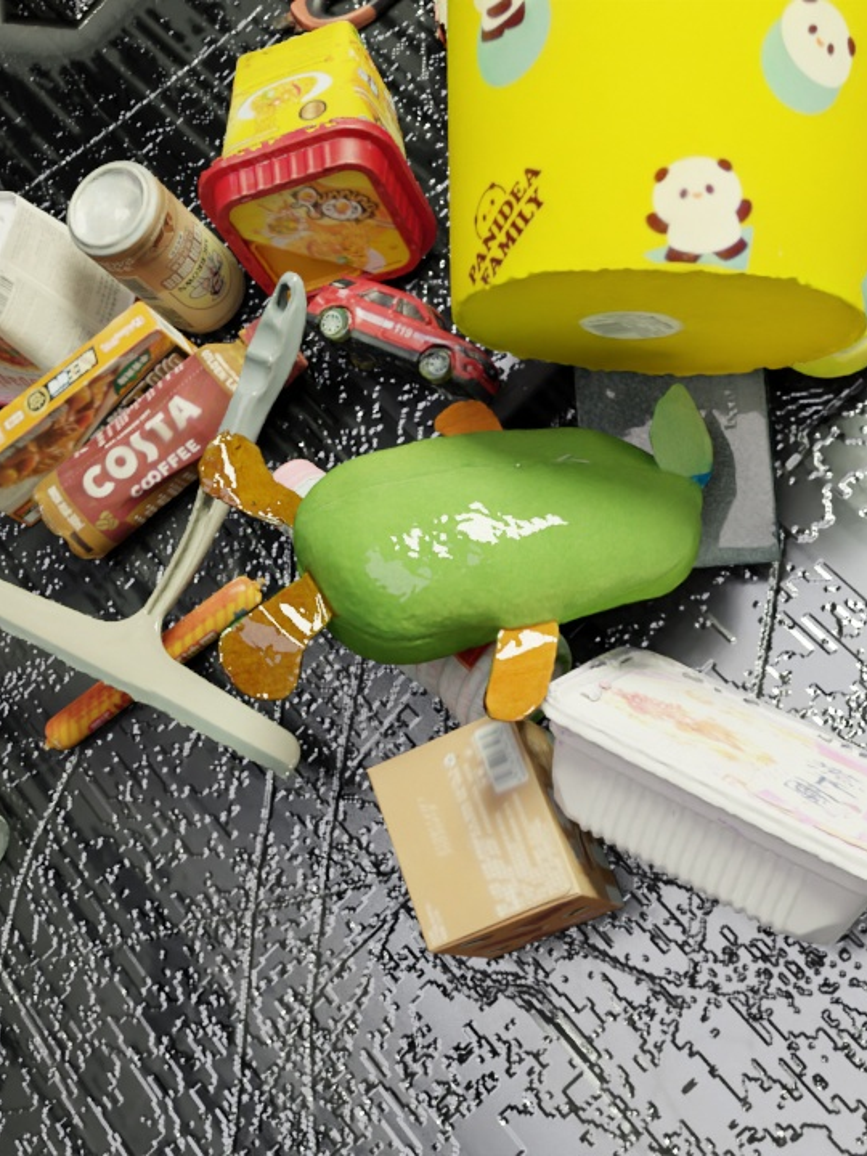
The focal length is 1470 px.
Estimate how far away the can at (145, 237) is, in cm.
86.3
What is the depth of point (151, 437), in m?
0.834
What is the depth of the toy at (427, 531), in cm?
69.7
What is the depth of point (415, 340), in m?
0.803
